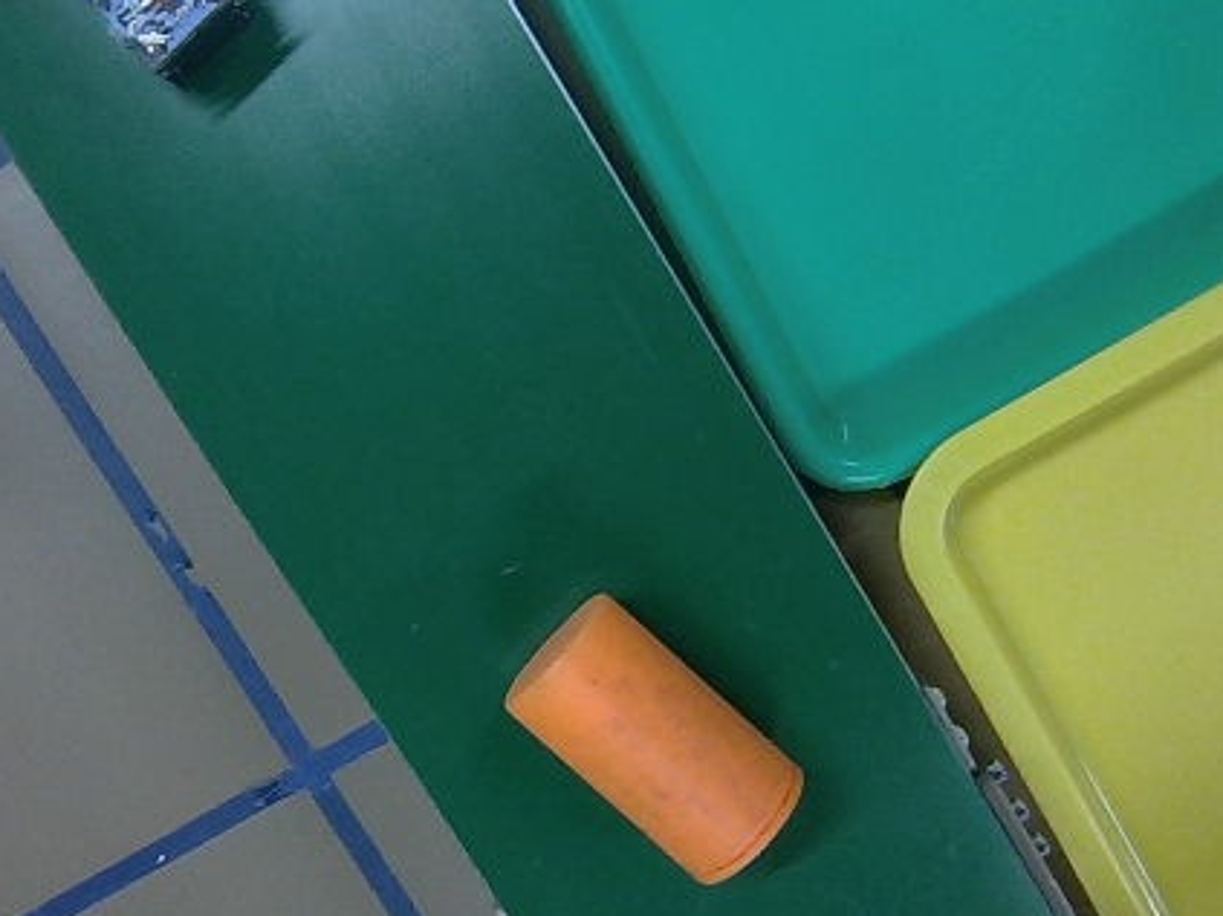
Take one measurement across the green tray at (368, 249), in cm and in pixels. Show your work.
Real size ~ 14.8 cm
Edge pixels: (263, 538), (671, 280)
Apparent size = sqrt((671 - 263)**2 + (538 - 280)**2) = 483 px
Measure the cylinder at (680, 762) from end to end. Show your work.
Real size ~ 8.8 cm
Edge pixels: (548, 643), (767, 841)
Apparent size = sqrt((767 - 548)**2 + (841 - 643)**2) = 295 px
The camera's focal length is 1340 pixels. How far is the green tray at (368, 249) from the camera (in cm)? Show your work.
Depth = focal length * real size / apparent size = 1340 * 14.8 / 483 = 41.1 cm
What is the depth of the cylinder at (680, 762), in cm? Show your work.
Depth = focal length * real size / apparent size = 1340 * 8.8 / 295 = 40.0 cm
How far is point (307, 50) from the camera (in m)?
0.393
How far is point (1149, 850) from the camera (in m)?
0.491
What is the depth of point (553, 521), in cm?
41.2
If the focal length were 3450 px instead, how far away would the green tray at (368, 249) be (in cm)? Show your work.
Depth = focal length * real size / apparent size = 3450 * 14.8 / 483 = 105.7 cm
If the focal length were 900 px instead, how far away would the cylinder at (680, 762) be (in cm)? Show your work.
Depth = focal length * real size / apparent size = 900 * 8.8 / 295 = 26.8 cm
